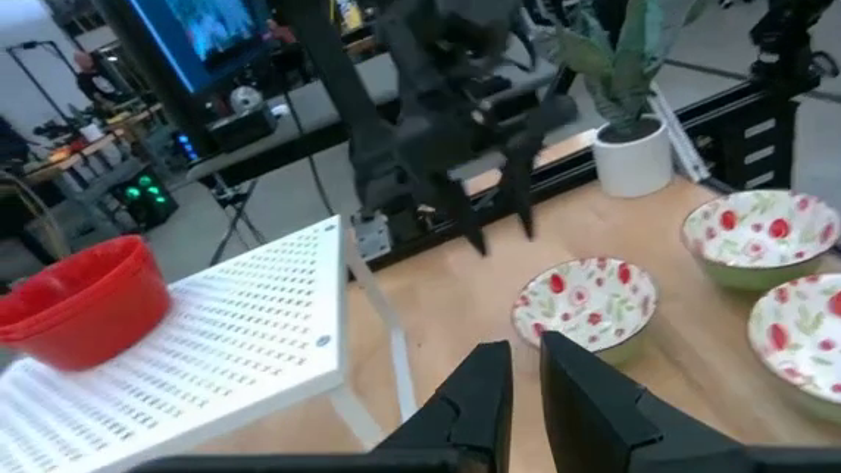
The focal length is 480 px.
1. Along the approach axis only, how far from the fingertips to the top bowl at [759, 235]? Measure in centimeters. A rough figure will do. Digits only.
34
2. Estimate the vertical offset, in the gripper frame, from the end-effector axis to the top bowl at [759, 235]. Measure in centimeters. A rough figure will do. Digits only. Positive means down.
7
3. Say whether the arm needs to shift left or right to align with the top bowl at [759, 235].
right
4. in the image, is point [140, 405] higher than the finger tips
no
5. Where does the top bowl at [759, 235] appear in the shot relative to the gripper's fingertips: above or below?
above
